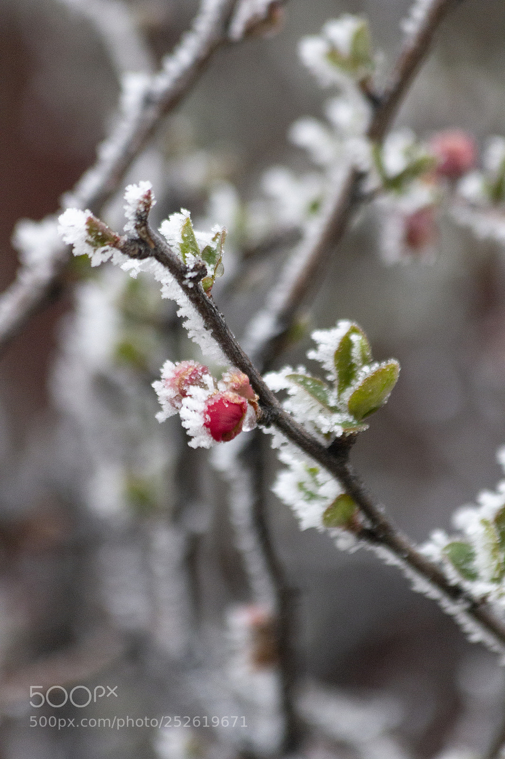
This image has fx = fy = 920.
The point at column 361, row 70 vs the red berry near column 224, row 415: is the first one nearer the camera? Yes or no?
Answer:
no
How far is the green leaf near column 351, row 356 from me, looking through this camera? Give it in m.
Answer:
0.170
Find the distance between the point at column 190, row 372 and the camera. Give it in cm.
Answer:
16.0
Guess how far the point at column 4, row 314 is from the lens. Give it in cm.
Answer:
25.1
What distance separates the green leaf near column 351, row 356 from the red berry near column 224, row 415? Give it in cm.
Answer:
3.1
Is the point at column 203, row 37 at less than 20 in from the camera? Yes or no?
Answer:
yes
